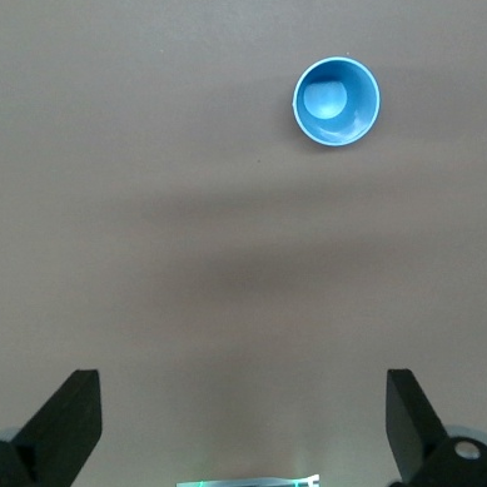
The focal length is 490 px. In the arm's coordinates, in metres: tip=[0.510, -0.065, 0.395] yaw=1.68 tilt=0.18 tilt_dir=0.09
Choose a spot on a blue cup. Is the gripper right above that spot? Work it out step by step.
Blue cup: at (337, 94)
Spot straight below the gripper: (267, 158)
Error right in the image ~ 0.079 m
Error up in the image ~ 0.070 m
Image right, in the arm's axes = (cos(yaw), sin(yaw)) = (cos(1.68), sin(1.68)) = (-0.109, 0.994)
Image up, in the arm's axes = (-sin(yaw), cos(yaw)) = (-0.994, -0.109)
Move = error right * image right + error up * image up = 0.079 * (-0.109, 0.994) + 0.070 * (-0.994, -0.109) = (-0.078, 0.071) m
Goal = tip + move = (0.510, -0.065) + (-0.078, 0.071) = (0.432, 0.006) m
Length of the move = sqrt((-0.078)**2 + 0.071**2) = 0.105 m
Lined up (within 0.02 m)? 0.105 >= 0.02, so no
